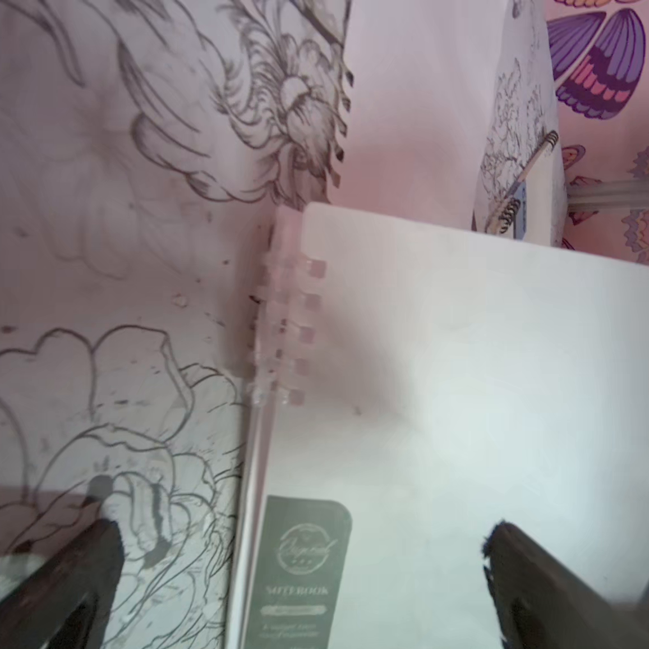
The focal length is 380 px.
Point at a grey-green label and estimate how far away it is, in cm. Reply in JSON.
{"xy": [304, 526], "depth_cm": 12.7}
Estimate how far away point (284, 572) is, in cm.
13.0
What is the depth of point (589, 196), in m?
0.694
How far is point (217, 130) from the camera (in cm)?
10.7
